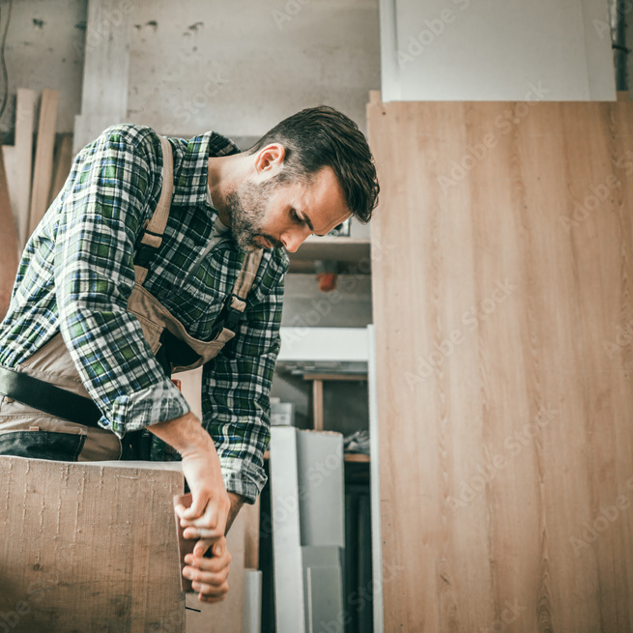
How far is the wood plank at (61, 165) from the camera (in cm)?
292.0
